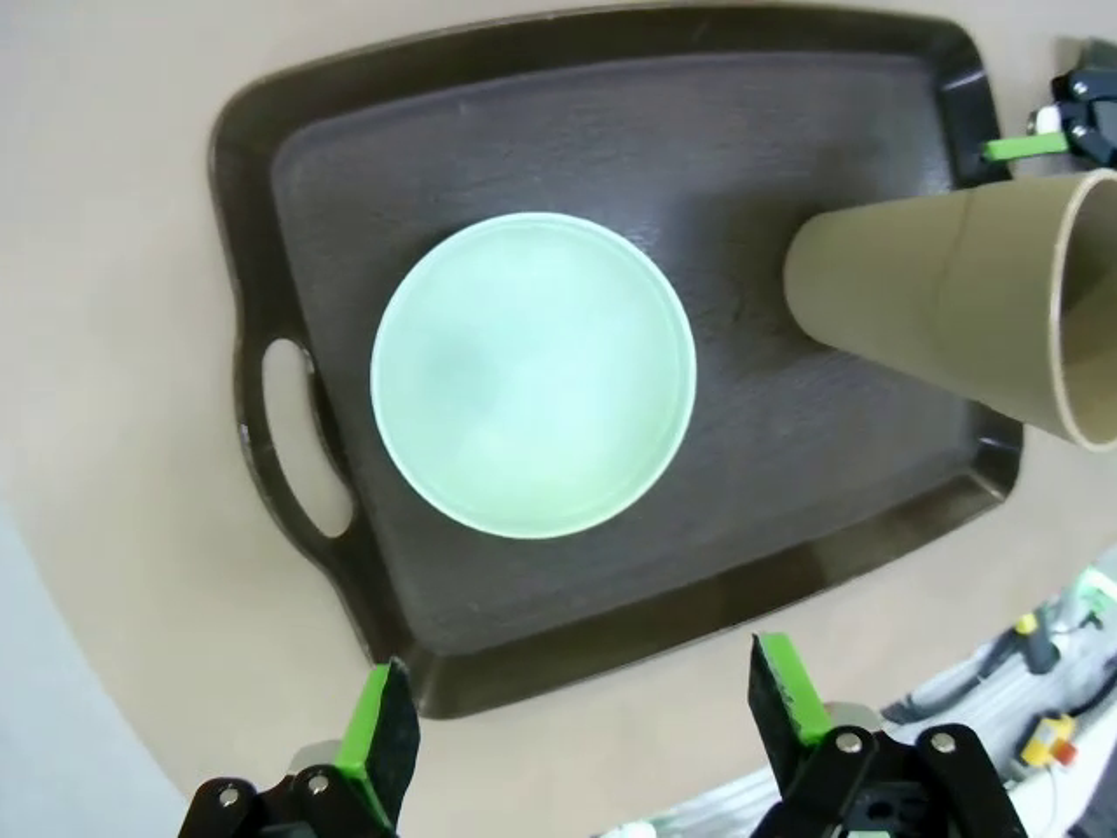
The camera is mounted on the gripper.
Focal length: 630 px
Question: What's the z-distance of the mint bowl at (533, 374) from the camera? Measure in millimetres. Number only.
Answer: 253

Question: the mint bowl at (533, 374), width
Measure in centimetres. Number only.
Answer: 12.8

